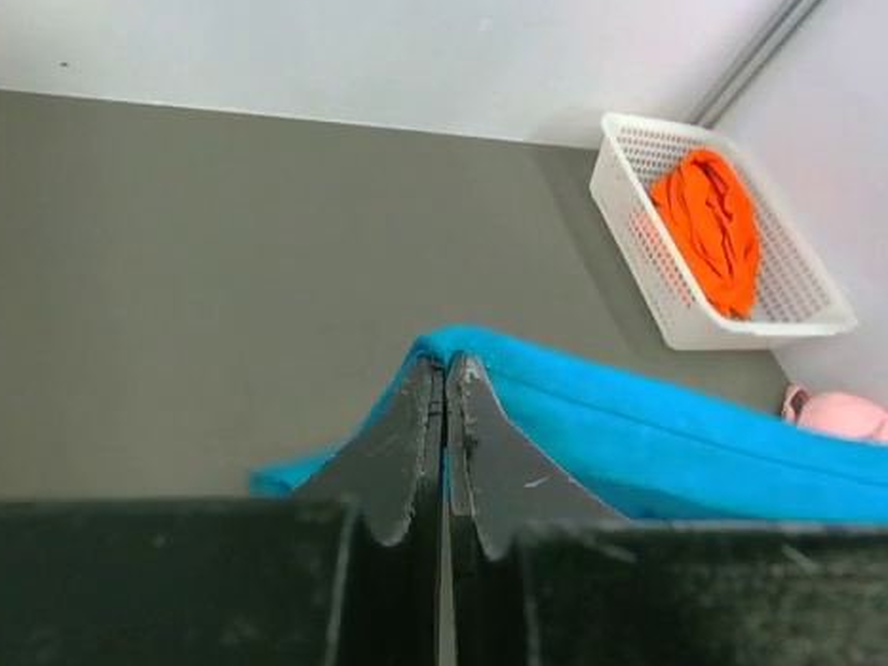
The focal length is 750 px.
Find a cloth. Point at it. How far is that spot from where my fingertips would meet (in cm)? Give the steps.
Where the fingertips would meet: at (446, 371), depth ≈ 14.9 cm
Cloth: at (704, 206), depth ≈ 101.0 cm
Forward = object depth − fingertip depth = 101.0 − 14.9 = 86.1 cm
Right of the fingertips ≈ 35.7 cm
Down from the fingertips ≈ -11.3 cm
Distance = √(forward² + right² + down²) = √(86.1² + 35.7² + (-11.3)²) = 93.9 cm
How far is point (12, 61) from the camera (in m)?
0.707
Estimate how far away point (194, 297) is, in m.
0.668
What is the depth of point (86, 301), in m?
0.623
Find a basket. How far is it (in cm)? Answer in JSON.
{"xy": [801, 303], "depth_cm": 96.8}
